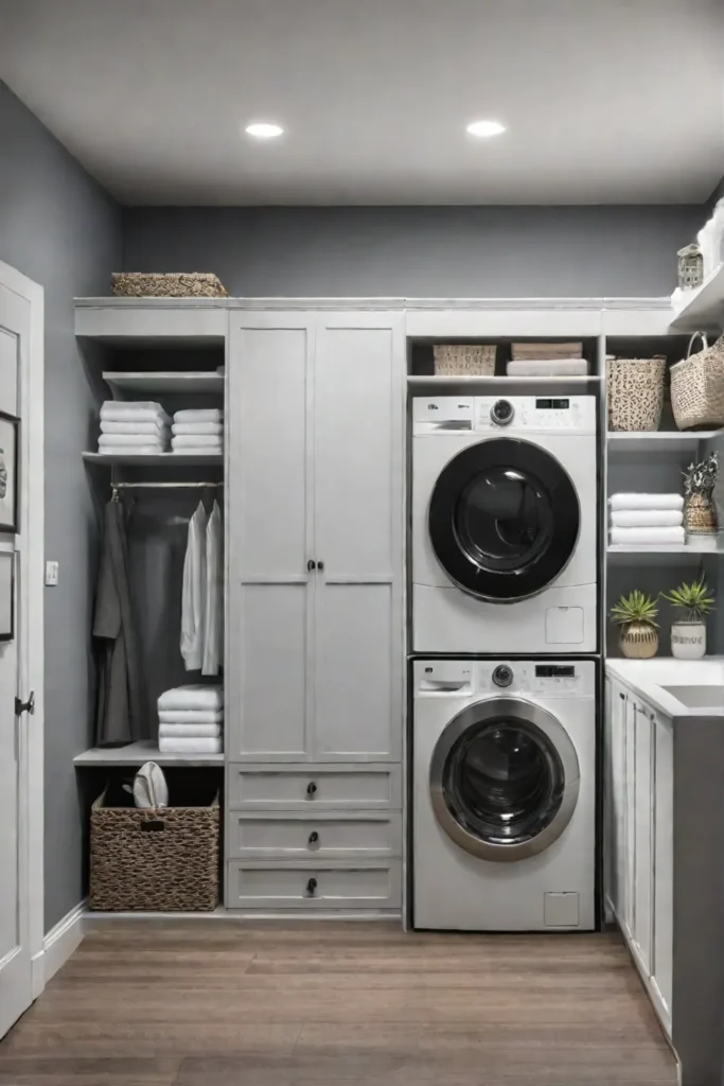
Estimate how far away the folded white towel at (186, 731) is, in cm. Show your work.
Opposite edges: (158, 730), (221, 730)
True size ≈ 23.6 cm
Apparent size = 221 − 158 = 63 px
Focal length ≈ 1020 px
Depth = focal length × true size / apparent size = 1020 × 23.6 / 63 = 382.1 cm
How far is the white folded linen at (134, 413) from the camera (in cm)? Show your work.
Opposite edges: (99, 413), (170, 417)
True size ≈ 26.7 cm
Apparent size = √((170 − 99)² + (417 − 413)²) = 71 px
Depth = focal length × true size / apparent size = 1020 × 26.7 / 71 = 383.6 cm
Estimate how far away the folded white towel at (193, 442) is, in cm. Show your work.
Opposite edges: (170, 442), (222, 439)
True size ≈ 19.4 cm
Apparent size = √((222 − 170)² + (442 − 439)²) = 52 px
Depth = focal length × true size / apparent size = 1020 × 19.4 / 52 = 380.5 cm
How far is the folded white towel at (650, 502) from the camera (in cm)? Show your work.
Opposite edges: (608, 501), (683, 501)
True size ≈ 27.4 cm
Apparent size = 683 − 608 = 75 px
Depth = focal length × true size / apparent size = 1020 × 27.4 / 75 = 372.6 cm
